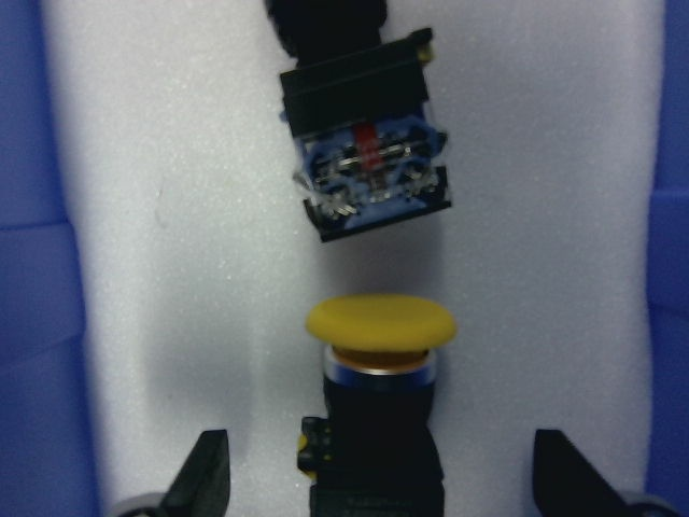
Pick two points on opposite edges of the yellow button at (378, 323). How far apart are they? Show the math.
True size: about 4.2 cm
Edges: (306, 323), (454, 323)
Apparent size = 454 - 306 = 148 px
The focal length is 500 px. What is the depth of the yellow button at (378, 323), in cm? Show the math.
Depth = focal length * true size / apparent size = 500 * 4.2 / 148 = 14.2 cm
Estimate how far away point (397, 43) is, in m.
0.112
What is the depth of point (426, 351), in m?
0.130
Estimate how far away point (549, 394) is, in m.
0.153
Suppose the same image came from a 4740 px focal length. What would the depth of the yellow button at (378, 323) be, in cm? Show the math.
Depth = focal length * true size / apparent size = 4740 * 4.2 / 148 = 134.5 cm
